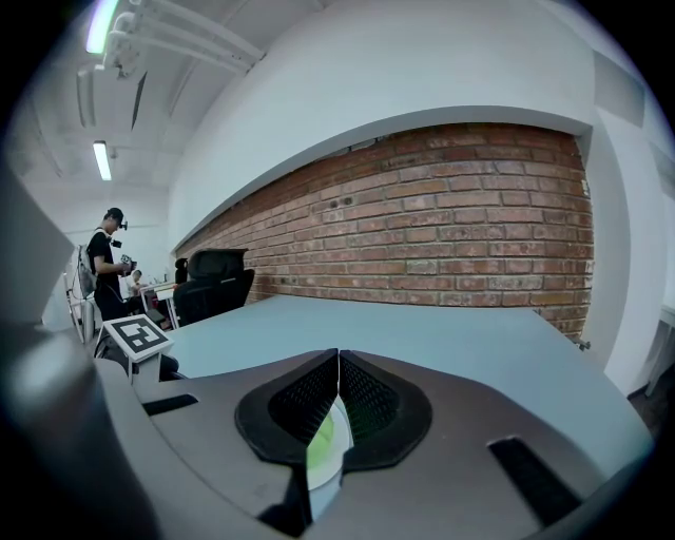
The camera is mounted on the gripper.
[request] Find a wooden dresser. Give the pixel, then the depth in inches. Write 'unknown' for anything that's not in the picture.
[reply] unknown
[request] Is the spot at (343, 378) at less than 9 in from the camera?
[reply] yes
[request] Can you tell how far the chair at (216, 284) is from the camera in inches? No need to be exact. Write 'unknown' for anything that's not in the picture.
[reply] 26
